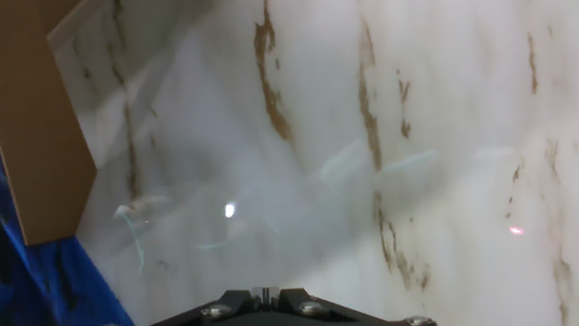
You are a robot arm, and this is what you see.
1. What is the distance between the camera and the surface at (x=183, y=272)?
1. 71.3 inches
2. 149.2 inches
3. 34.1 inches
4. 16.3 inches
4
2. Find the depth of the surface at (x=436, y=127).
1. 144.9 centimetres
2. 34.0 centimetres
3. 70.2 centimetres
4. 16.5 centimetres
2
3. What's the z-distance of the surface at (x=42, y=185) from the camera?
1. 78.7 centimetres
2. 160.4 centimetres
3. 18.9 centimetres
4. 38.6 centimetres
4
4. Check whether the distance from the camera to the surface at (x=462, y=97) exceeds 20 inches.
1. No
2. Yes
1
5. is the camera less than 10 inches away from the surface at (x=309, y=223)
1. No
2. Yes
1
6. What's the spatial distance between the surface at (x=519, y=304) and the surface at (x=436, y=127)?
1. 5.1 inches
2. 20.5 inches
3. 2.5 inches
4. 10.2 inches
1
